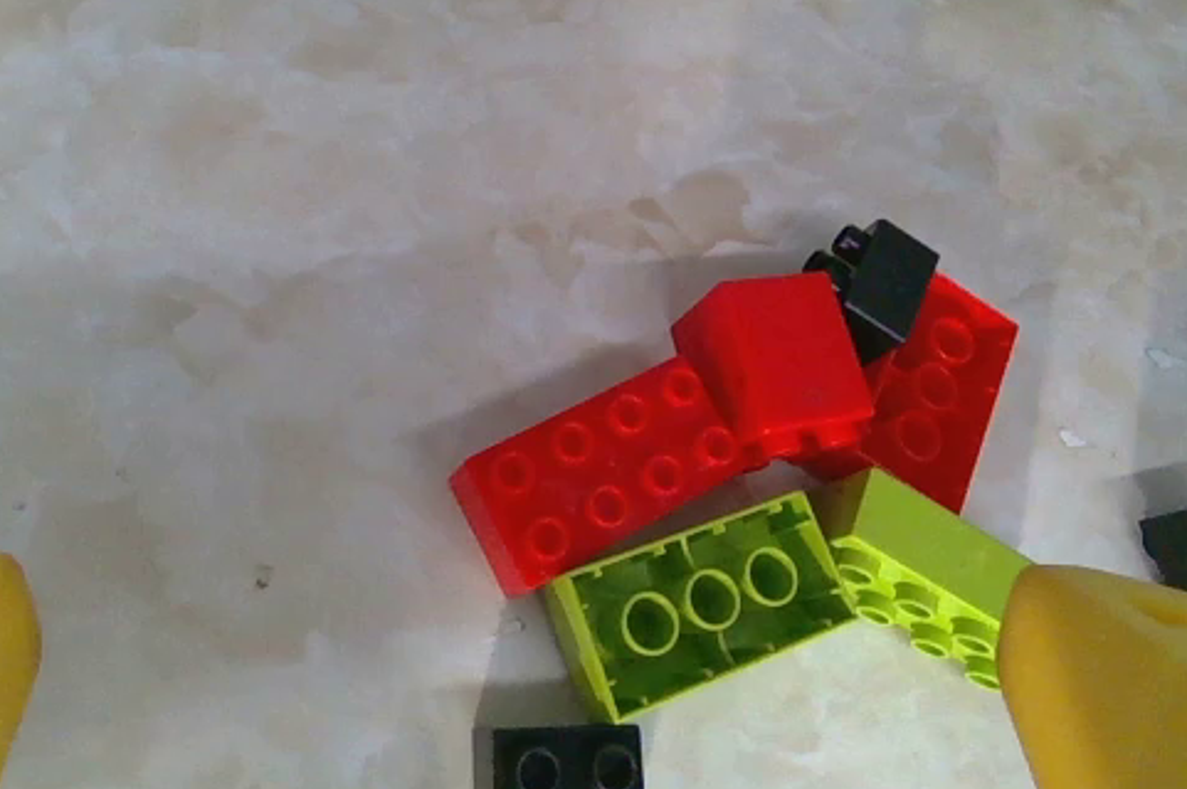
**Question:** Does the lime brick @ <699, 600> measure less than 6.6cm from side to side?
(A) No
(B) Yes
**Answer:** B

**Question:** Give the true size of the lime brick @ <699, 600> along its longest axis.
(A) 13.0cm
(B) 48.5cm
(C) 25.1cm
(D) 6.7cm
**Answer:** D

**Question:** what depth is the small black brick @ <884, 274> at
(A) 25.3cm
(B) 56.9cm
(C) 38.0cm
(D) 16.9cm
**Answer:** A

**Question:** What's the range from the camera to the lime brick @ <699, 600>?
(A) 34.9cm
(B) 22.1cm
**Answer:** B

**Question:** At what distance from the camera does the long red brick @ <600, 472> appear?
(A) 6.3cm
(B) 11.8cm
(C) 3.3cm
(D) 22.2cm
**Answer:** D

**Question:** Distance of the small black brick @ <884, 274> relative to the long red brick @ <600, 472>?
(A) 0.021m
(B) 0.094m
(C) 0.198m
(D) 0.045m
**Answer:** B

